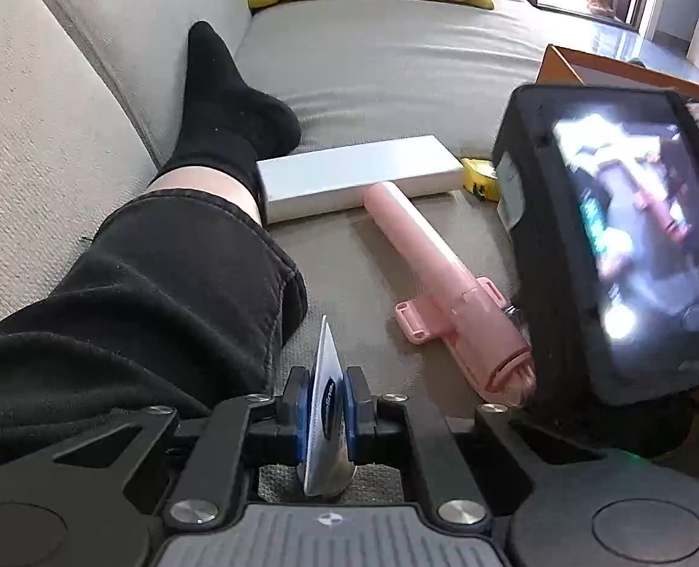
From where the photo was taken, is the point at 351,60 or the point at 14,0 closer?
the point at 14,0

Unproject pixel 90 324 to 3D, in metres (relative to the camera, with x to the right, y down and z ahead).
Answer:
(-0.098, 0.016, 0.151)

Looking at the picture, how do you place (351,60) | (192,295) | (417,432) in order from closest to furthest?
(417,432) → (192,295) → (351,60)

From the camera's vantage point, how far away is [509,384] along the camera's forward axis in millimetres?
218

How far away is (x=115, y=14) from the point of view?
1.005ft

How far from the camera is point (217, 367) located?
17.1 cm

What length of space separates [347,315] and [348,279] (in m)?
0.03

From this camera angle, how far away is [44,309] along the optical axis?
14.6cm

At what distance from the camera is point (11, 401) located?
0.366 feet

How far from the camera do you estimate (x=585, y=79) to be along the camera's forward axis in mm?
318

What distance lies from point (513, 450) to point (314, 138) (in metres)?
0.38

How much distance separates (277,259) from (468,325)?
11.5 centimetres

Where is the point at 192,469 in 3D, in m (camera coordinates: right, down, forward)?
(-0.027, 0.032, 0.070)

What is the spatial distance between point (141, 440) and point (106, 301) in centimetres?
9.8

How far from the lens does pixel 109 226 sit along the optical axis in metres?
0.23

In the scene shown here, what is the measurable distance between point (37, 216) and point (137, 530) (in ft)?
0.75

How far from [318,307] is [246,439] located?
20.2 centimetres

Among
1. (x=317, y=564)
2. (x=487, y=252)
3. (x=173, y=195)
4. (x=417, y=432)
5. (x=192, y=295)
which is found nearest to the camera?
(x=317, y=564)

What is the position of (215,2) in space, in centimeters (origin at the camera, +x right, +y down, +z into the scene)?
(-18.0, -38.4, 51.3)

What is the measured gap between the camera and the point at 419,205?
1.151 ft

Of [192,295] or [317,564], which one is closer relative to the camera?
[317,564]

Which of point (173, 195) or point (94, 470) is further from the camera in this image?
point (173, 195)

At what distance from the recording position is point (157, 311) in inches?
6.43
